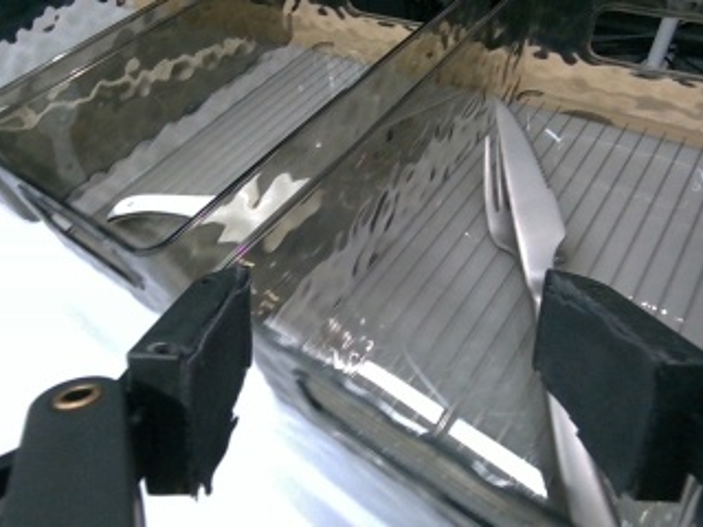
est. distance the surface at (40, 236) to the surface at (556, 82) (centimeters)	33.1
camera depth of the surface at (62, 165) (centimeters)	29.2
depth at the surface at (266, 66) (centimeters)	37.5
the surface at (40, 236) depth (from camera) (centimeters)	29.0
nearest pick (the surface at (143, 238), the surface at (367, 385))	surface at (367, 385)
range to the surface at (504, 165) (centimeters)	23.5
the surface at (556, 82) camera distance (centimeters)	29.3
